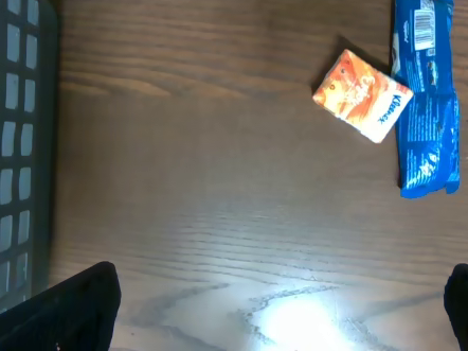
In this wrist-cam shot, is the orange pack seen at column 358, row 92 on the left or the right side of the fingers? Right
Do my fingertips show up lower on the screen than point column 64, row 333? No
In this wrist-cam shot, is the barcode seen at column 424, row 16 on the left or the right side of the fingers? Right
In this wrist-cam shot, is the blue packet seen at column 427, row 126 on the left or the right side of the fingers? Right
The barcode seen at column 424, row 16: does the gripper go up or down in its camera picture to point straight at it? Up
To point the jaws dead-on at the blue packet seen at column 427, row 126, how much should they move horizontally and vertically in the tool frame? Right: 12.8 cm, down: 3.2 cm
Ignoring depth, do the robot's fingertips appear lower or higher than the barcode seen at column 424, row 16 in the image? Lower
